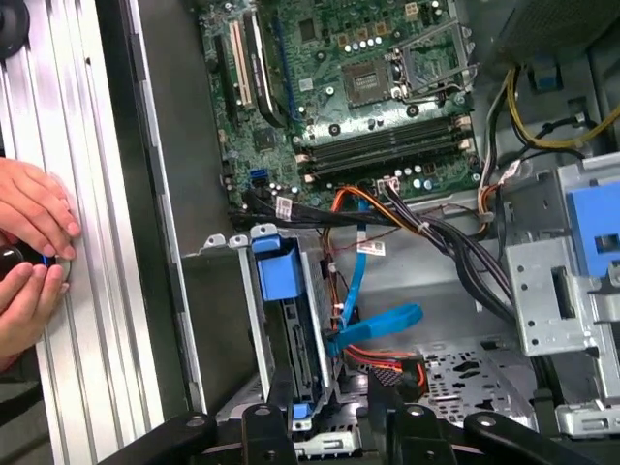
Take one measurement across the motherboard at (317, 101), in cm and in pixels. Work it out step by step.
True size ≈ 25.3 cm
Edge pixels: (214, 106), (468, 96)
Size in pixels = √((468 − 214)² + (106 − 96)²) = 254 px
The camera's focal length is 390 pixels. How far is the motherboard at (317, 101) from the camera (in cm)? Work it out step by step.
Depth = focal length × true size / size in pixels = 390 × 25.3 / 254 = 38.8 cm
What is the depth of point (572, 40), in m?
0.298
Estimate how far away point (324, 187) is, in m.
0.379
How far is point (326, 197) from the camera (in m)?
0.379
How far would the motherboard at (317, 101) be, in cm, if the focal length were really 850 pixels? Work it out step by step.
Depth = focal length × true size / size in pixels = 850 × 25.3 / 254 = 84.7 cm
